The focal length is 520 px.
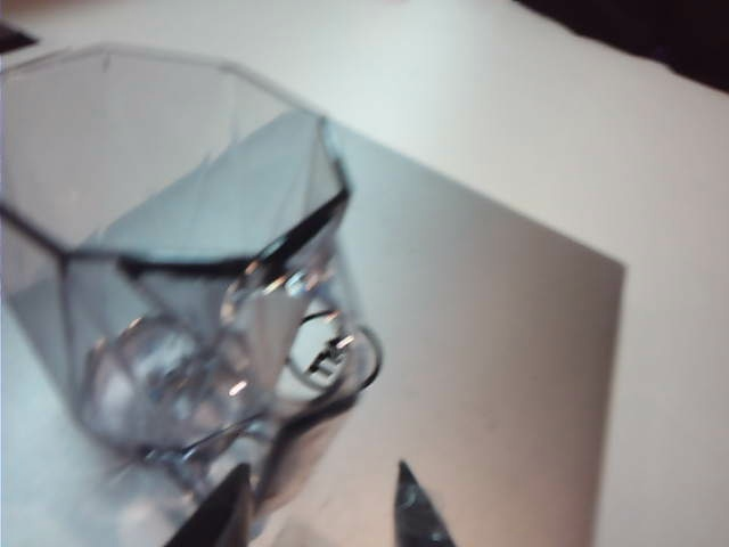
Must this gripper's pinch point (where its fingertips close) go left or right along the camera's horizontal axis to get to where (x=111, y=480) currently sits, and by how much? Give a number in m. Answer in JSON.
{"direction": "left", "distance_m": 0.071}

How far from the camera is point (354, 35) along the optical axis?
0.499 meters

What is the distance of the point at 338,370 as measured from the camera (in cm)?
20.7

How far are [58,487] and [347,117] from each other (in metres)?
0.306

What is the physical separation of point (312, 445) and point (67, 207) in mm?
175

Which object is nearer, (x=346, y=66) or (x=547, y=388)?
(x=547, y=388)

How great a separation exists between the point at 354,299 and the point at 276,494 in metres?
0.094

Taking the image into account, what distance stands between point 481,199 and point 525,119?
18.7 centimetres

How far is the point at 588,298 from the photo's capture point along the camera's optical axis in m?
0.282

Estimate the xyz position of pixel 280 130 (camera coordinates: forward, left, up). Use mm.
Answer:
(318, 57, 89)

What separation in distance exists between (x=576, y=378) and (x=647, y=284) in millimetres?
137

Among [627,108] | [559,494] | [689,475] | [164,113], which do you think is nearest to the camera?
[559,494]

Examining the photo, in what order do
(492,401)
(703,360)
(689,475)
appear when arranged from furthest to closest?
(703,360), (689,475), (492,401)

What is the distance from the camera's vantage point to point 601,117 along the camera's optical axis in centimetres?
51.6

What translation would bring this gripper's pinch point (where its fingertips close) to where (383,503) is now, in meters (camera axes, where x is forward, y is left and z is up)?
(0.081, -0.012, -0.039)

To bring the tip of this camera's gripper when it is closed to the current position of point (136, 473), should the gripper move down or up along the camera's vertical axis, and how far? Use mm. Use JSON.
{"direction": "down", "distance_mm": 24}

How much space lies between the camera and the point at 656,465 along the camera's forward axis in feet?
0.785

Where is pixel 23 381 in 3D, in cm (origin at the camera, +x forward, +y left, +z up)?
(17.3, 11.7, -3.5)

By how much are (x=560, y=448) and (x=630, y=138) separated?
1.276 ft

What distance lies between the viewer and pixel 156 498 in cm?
15.8

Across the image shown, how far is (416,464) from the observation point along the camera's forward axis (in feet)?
0.618

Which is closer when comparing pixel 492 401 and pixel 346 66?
pixel 492 401

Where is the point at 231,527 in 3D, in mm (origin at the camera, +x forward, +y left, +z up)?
(80, 22, -39)

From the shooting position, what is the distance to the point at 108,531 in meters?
0.149

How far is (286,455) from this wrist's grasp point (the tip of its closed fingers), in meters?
0.089

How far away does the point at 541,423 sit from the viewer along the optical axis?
0.216 m

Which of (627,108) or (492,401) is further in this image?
(627,108)
